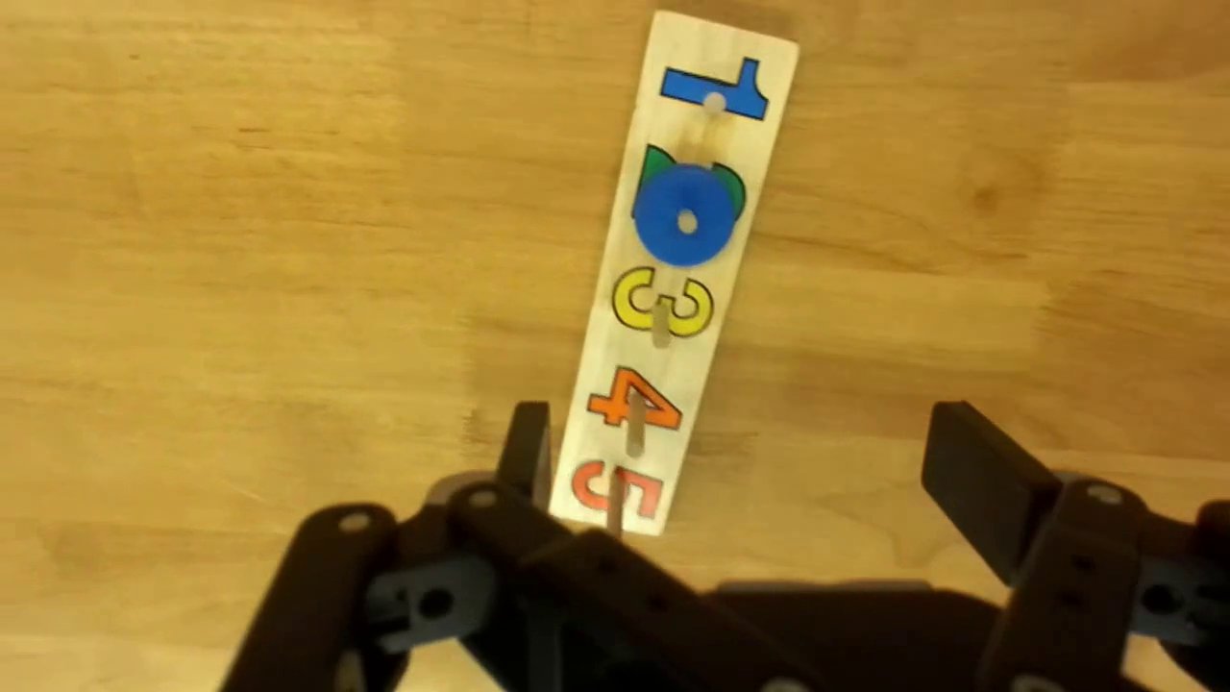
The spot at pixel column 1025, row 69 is 0 inches above the table.
